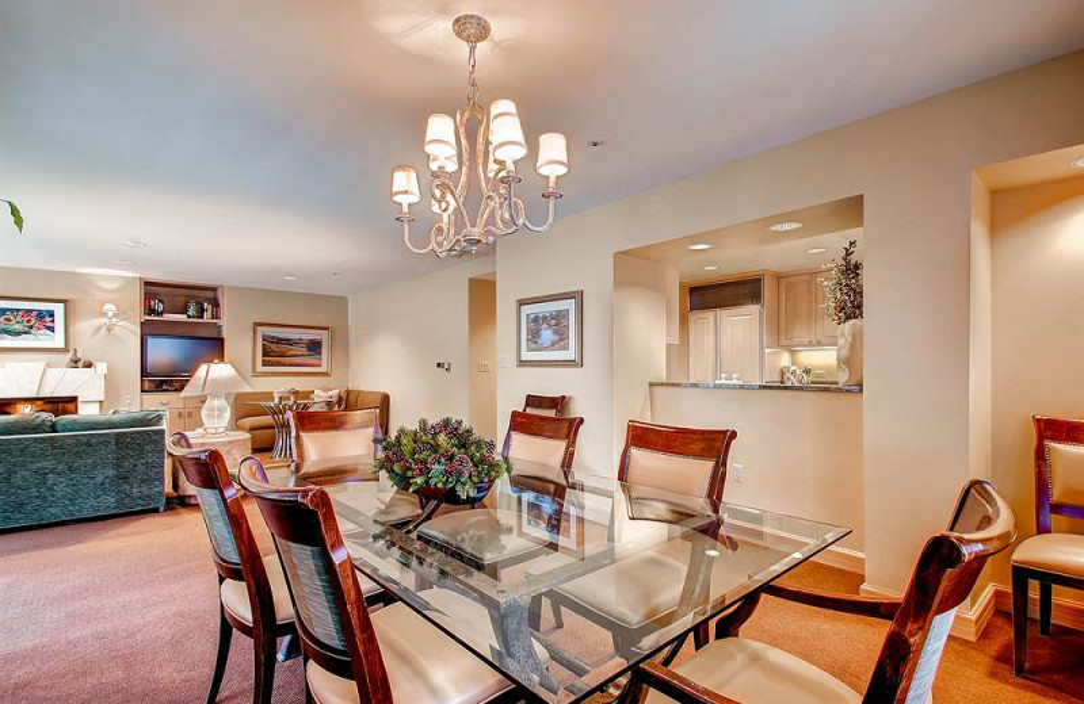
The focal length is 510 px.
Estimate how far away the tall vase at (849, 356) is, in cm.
285.9
